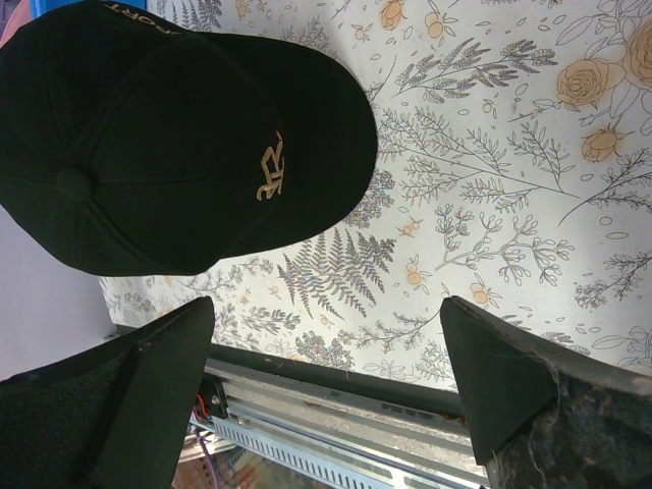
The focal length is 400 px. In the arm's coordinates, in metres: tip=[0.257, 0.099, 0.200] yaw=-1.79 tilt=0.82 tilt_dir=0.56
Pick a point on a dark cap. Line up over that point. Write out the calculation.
Dark cap: at (166, 150)
Going straight down, the gripper lands at: (487, 205)
Gap right in the picture ~ -0.107 m
Gap up in the picture ~ 0.049 m
Picture right, in the arm's axes = (cos(yaw), sin(yaw)) = (cos(-1.79), sin(-1.79)) = (-0.217, -0.976)
Picture up, in the arm's axes = (-sin(yaw), cos(yaw)) = (0.976, -0.217)
Move = gap right * picture right + gap up * picture up = -0.107 * (-0.217, -0.976) + 0.049 * (0.976, -0.217) = (0.071, 0.094) m
New position = tip + move = (0.257, 0.099) + (0.071, 0.094) = (0.328, 0.193) m
Distance to move = sqrt(0.071**2 + 0.094**2) = 0.118 m
Lined up before moving (within 0.02 m)? 0.118 >= 0.02, so no
